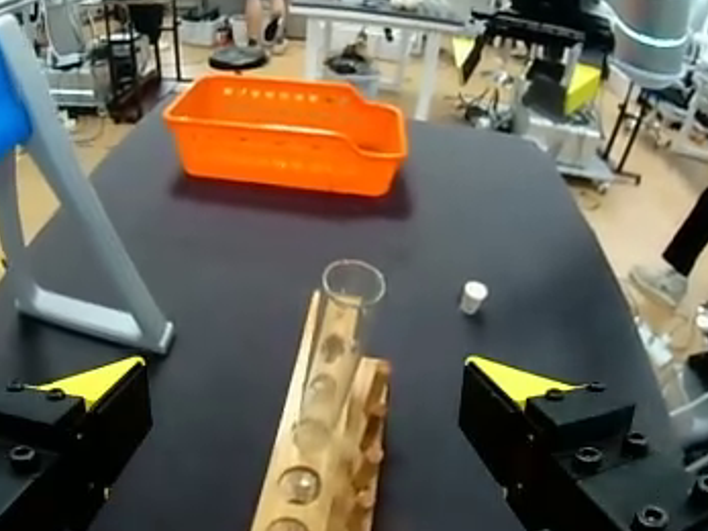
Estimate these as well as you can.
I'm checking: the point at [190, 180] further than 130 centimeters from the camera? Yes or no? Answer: No.
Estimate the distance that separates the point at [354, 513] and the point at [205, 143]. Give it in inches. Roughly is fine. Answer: 17 inches.
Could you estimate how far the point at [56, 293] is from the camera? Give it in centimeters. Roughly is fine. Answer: 35 centimeters.
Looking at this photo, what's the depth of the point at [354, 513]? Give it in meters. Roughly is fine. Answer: 0.25 meters.
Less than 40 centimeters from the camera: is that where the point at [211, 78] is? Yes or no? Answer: No.
